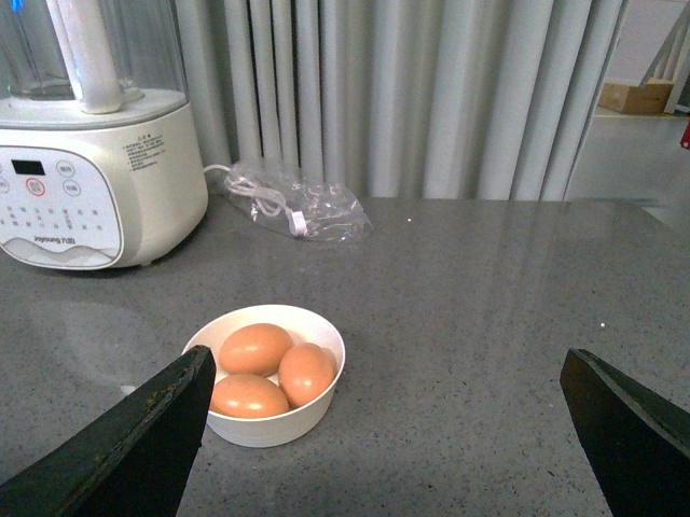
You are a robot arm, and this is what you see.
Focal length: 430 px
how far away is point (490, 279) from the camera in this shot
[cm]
Point (490, 279) sits about 48.9 cm away.

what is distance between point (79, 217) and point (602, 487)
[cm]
Around 47.3 cm.

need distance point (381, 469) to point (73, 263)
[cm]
They're about 38.1 cm apart.

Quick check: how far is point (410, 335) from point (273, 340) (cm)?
I'd say 13.4 cm.

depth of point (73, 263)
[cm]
45.3 cm or so.

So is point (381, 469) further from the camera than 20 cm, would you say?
yes

